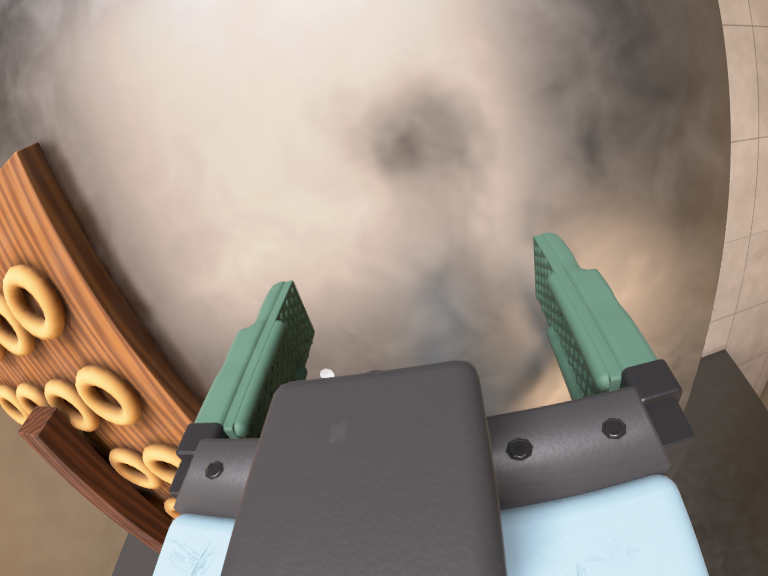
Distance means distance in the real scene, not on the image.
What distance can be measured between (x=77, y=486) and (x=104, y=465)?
0.187ft

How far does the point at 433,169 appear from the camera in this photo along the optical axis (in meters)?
0.251

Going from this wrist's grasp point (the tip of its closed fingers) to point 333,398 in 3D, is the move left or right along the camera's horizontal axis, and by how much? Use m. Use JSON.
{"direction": "left", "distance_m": 0.020}

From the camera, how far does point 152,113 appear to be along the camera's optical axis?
0.233m

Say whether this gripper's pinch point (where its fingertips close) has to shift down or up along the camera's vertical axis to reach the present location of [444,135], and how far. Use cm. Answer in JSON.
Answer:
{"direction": "up", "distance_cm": 9.6}

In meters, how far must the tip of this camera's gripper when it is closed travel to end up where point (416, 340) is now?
0.179

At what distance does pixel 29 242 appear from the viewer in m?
0.261

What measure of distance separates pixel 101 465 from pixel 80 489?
5.7 centimetres

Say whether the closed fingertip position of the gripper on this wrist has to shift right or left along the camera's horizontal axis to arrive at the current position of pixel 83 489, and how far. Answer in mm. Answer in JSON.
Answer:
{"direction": "left", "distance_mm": 426}

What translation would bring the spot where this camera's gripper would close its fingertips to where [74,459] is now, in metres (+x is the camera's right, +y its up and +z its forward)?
(-0.409, -0.220, 0.212)

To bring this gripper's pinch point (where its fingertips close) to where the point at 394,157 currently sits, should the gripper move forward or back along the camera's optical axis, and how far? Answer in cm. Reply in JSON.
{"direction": "forward", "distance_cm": 9.1}

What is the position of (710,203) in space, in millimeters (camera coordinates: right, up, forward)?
(265, 68, 242)

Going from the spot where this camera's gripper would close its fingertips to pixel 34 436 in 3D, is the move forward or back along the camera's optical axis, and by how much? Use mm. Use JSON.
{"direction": "forward", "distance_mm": 168}

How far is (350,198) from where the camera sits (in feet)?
0.872

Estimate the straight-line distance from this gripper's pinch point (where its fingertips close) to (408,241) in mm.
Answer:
128

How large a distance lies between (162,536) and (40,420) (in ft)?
0.908

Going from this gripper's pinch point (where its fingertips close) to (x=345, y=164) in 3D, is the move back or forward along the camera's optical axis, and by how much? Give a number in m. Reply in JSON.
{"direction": "forward", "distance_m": 0.095}

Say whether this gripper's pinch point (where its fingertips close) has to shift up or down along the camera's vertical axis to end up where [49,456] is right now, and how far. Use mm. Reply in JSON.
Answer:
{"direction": "down", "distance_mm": 215}

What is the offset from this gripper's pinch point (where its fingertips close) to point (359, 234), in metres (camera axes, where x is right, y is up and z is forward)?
(-0.030, 0.037, 0.123)

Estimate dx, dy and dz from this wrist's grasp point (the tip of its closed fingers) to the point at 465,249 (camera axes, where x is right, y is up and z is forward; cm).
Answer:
(4.6, 2.7, 12.4)
